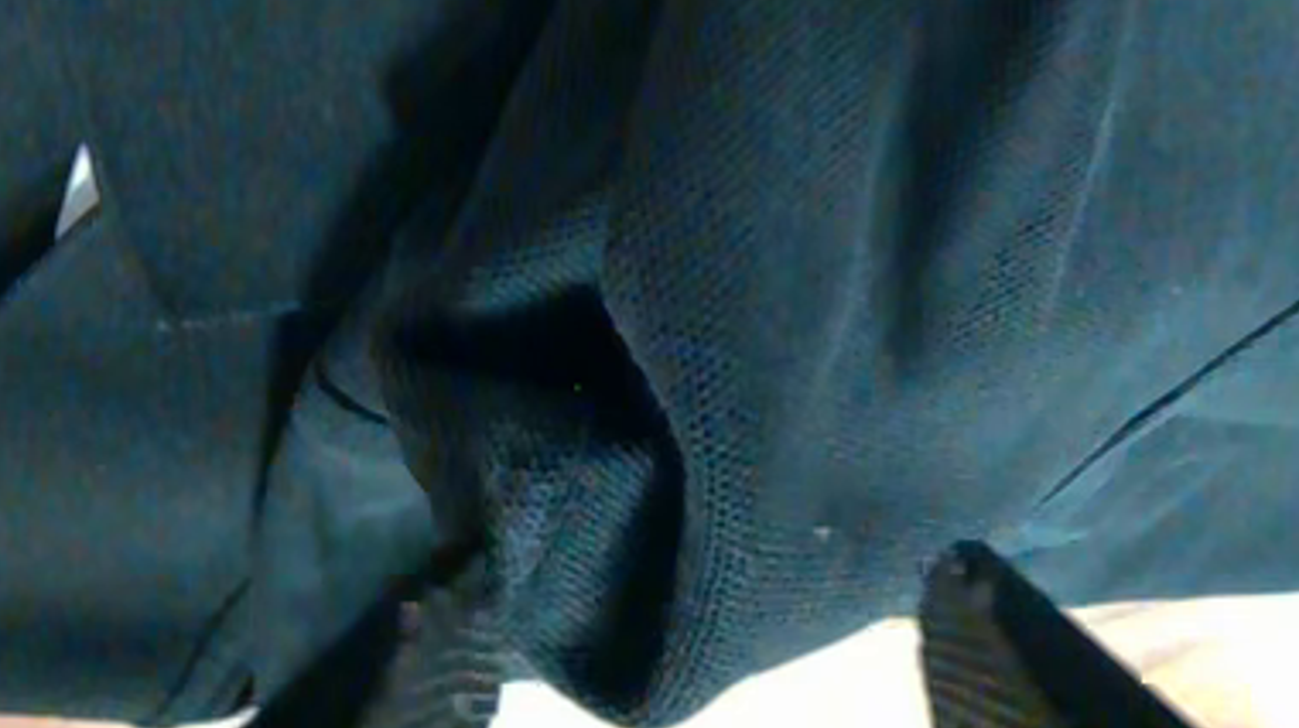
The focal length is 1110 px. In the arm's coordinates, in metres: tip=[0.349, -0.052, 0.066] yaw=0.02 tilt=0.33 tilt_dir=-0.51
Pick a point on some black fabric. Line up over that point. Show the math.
Black fabric: pixel (982, 35)
Going straight down, the gripper lands at: (658, 467)
Offset right in the picture ≈ 0.037 m
Offset up in the picture ≈ 0.034 m
Picture right, in the arm's axes = (cos(yaw), sin(yaw)) = (cos(0.02), sin(0.02)) = (1.000, 0.020)
Picture up, in the arm's axes = (-sin(yaw), cos(yaw)) = (-0.020, 1.000)
Move = offset right * picture right + offset up * picture up = 0.037 * (1.000, 0.020) + 0.034 * (-0.020, 1.000) = (0.036, 0.035) m
New position = tip + move = (0.349, -0.052) + (0.036, 0.035) = (0.385, -0.017) m
Distance to move = sqrt(0.036^2 + 0.035^2) = 0.050 m
Already lined up (within 0.02 m)? 0.050 >= 0.02, so no
